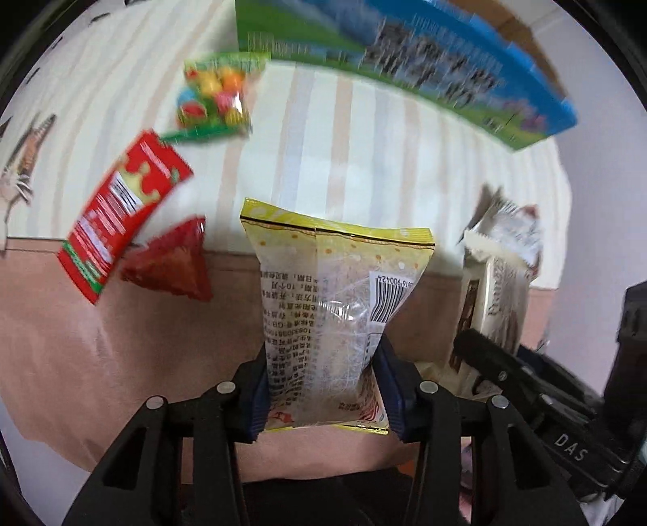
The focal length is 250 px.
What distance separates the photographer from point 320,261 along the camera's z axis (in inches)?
3.46

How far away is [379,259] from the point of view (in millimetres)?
92

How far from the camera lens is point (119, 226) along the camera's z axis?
0.152m

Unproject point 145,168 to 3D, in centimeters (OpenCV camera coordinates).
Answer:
(-15.1, -8.9, 15.5)

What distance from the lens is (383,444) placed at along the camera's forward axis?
244mm

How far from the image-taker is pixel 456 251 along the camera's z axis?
0.226 metres

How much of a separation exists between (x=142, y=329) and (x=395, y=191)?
0.246m

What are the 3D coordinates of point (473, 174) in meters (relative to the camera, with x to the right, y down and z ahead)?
(0.165, -0.111, 0.224)

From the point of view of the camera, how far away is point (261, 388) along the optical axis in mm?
79

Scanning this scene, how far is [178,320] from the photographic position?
0.563ft

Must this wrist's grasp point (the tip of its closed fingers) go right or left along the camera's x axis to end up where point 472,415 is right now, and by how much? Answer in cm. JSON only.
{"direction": "right", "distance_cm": 4.8}

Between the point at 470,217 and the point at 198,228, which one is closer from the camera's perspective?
the point at 198,228

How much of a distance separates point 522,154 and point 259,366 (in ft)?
1.382

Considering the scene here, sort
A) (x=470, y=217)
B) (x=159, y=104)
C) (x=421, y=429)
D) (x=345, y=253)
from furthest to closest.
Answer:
(x=470, y=217), (x=159, y=104), (x=345, y=253), (x=421, y=429)

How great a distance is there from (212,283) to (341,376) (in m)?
0.129

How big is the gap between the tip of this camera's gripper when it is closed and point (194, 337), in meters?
0.115

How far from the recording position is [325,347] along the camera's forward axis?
0.307ft

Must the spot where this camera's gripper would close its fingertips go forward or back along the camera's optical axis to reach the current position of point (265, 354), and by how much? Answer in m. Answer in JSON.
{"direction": "back", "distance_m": 0.034}

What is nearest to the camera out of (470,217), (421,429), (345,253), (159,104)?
(421,429)

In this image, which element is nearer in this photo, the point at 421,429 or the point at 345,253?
the point at 421,429

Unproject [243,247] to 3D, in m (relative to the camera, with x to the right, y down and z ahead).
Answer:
(-0.061, -0.020, 0.178)

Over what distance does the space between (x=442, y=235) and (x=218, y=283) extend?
0.672ft

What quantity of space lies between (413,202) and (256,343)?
0.180 metres

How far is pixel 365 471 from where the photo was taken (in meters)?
0.246

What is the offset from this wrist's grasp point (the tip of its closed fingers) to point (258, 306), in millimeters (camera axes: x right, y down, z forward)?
(-51, -9, 56)

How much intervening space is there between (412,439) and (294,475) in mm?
251

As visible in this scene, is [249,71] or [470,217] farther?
[470,217]
